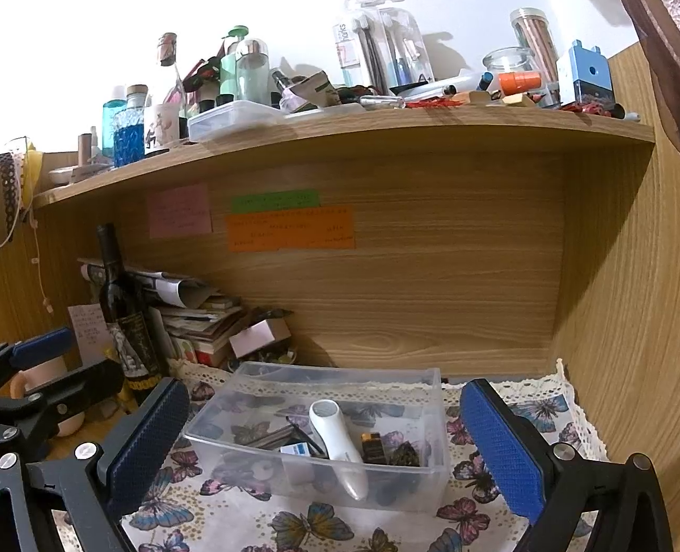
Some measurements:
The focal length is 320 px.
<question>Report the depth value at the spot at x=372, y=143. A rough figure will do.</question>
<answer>12 inches</answer>
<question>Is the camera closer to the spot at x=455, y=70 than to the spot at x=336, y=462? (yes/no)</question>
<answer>no</answer>
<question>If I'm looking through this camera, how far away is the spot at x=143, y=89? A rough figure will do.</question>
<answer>12 inches</answer>
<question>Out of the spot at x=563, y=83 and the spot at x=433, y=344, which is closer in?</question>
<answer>the spot at x=563, y=83</answer>
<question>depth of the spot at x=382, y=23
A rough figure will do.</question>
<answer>13 inches</answer>
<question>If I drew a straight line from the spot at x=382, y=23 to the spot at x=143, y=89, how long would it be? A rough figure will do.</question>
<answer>12 inches</answer>
